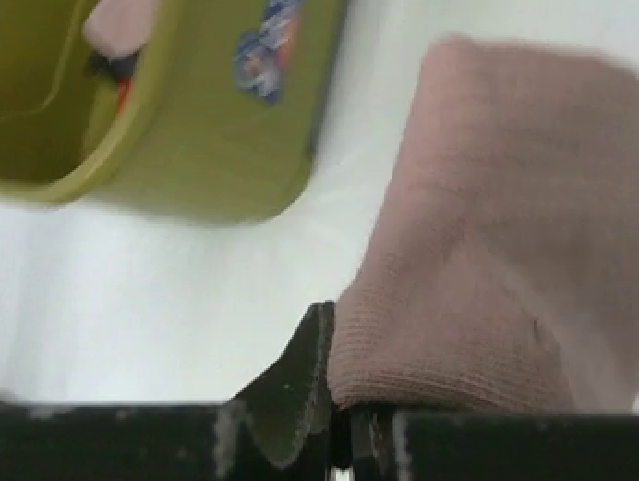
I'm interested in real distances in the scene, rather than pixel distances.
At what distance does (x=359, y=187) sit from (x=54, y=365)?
12.30 inches

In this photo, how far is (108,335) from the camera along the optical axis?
0.578m

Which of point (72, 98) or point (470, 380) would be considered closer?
point (470, 380)

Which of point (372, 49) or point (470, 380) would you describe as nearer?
point (470, 380)

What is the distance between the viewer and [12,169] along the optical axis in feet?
1.826

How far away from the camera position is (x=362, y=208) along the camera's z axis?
0.461 metres

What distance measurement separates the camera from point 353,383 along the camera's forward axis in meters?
0.096

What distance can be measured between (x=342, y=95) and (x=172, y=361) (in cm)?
22.5

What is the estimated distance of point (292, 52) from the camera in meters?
0.440

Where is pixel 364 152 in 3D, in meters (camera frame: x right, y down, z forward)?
(0.026, -0.057, 0.467)

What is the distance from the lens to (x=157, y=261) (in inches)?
22.01

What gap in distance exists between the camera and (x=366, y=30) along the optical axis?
1.570 ft

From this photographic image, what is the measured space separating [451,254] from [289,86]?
13.92 inches

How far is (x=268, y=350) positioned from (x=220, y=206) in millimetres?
100

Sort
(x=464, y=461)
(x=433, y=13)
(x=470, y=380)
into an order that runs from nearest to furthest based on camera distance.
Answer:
(x=464, y=461)
(x=470, y=380)
(x=433, y=13)

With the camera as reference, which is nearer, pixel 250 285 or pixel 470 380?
pixel 470 380

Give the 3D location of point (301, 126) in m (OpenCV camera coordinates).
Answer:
(-0.014, -0.073, 0.464)

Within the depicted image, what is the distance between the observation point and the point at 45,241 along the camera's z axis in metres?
0.644

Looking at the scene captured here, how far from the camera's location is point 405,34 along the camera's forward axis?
0.461 m

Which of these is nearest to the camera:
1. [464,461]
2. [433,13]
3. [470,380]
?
[464,461]

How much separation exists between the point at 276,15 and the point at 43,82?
259 mm

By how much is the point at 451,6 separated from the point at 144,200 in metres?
0.220

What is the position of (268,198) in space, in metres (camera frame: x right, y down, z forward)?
(-0.036, -0.028, 0.476)
